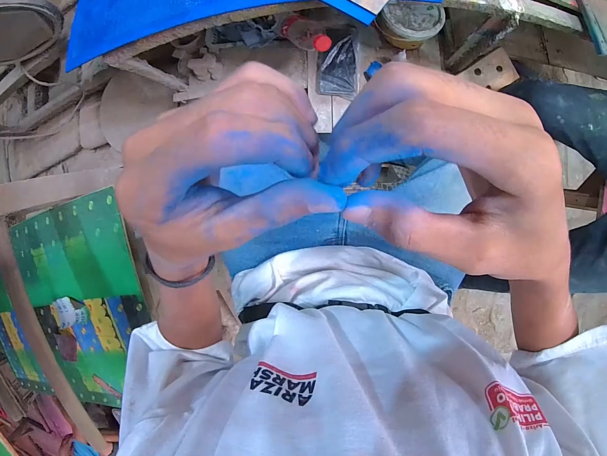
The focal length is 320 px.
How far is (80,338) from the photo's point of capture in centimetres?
44.4

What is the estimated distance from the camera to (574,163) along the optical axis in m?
0.84

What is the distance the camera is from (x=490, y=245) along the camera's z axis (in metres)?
0.10

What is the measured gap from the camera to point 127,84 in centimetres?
86.0

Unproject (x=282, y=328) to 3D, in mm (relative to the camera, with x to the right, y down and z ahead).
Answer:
(-19, 92, 284)

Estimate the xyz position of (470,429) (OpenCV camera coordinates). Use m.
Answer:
(0.108, 0.128, 0.156)

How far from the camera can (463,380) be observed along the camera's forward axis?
0.21 m

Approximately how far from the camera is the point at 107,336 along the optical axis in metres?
0.43

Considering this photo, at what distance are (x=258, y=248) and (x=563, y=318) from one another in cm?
40.0

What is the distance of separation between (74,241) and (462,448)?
1.767 feet

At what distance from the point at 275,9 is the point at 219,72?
0.32 metres

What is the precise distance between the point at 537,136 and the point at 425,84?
4.0 centimetres

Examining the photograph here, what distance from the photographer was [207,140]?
3.27 inches

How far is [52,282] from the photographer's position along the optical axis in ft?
1.40

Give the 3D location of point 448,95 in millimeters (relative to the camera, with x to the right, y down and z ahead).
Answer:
(46, -45, 91)

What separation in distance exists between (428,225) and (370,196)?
22 mm

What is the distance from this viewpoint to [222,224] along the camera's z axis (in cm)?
12.1
